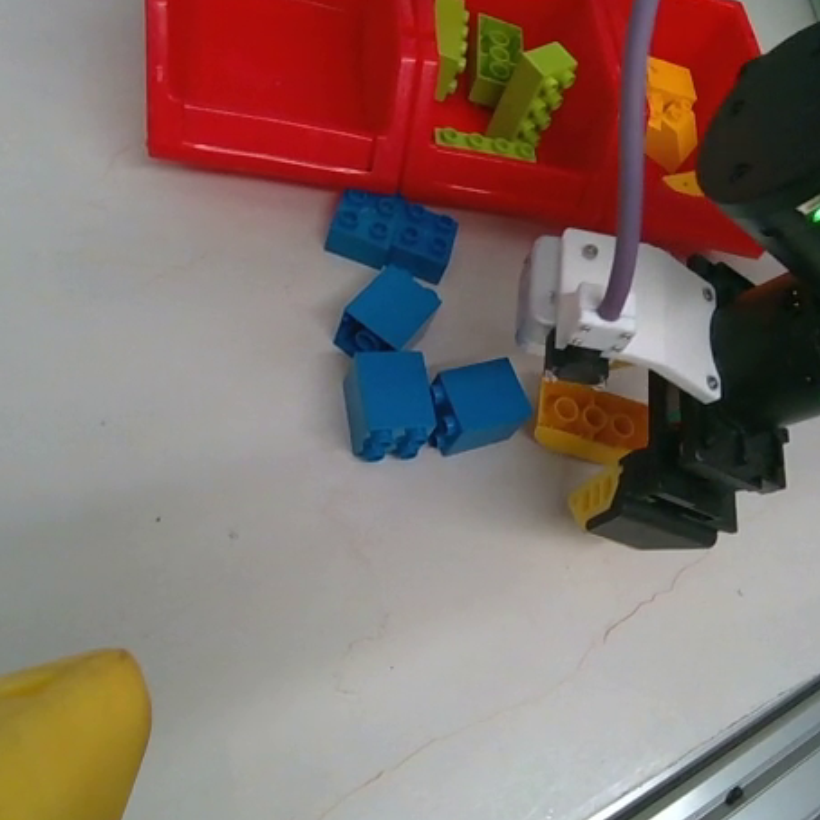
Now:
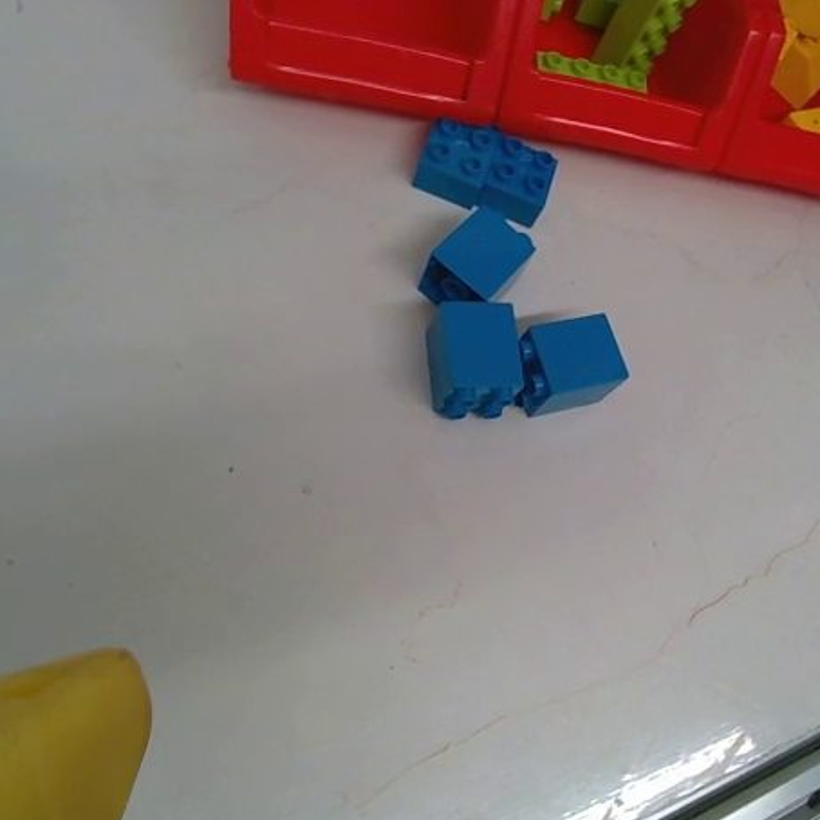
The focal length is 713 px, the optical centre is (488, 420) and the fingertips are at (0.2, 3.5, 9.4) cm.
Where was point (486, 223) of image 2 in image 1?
[395, 280]
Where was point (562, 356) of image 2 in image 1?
[470, 397]
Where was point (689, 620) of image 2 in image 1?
[603, 636]
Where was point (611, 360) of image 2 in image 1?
[516, 399]
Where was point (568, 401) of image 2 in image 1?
[478, 439]
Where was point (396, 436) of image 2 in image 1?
[319, 480]
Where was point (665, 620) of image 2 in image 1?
[582, 637]
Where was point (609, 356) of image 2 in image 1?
[514, 395]
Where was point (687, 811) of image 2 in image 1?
[617, 818]
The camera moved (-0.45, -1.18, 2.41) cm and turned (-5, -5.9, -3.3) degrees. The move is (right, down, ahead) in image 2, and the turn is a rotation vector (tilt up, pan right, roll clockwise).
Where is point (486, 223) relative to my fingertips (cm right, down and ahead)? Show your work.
In image 1: (395, 280)
Lens distortion: small
Without the rotation = (395, 280) rotated by (5, 5.9, 3.3) degrees = (478, 212)
Parallax in y = 212 - 223 = -11 px
Pixels from centre = 212 - 420 = -208 px
Depth = (focal length * move down - pixels from centre * move ahead) / parallax = (713 * (-1.18) - (-208) * 2.41) / (-11) = (-841.34 - (-501.28)) / (-11) = -340.06 / (-11) = 30.9 cm
Right of the camera = (x - centre x) * depth / focal length = (486 - 488) * 30.9 / 713 = -0.1 cm
Down from the camera = (y - centre y) * depth / focal length = (223 - 420) * 30.9 / 713 = -8.5 cm
Offset = (right, down, depth) - fingertips = (-0.1, -8.5, 30.9) - (0.2, 3.5, 9.4) = (-0.3, -12.0, 21.5) cm
Would closing now pinch that exact spot? no
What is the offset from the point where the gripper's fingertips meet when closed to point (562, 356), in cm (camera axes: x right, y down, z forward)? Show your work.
In image 1: (470, 397)
Lens distortion: small
Without the rotation = (470, 397) rotated by (5, 5.9, 3.3) degrees = (547, 335)
Parallax in y = 335 - 356 = -21 px
Pixels from centre = 335 - 420 = -85 px
Depth = (focal length * move down - pixels from centre * move ahead) / parallax = (713 * (-1.18) - (-85) * 2.41) / (-21) = (-841.34 - (-204.85)) / (-21) = -636.49 / (-21) = 30.3 cm
Right of the camera = (x - centre x) * depth / focal length = (562 - 488) * 30.3 / 713 = 3.1 cm
Down from the camera = (y - centre y) * depth / focal length = (356 - 420) * 30.3 / 713 = -2.7 cm
Offset = (right, down, depth) - fingertips = (3.1, -2.7, 30.3) - (0.2, 3.5, 9.4) = (2.9, -6.2, 20.9) cm
Would closing now pinch that exact spot? no
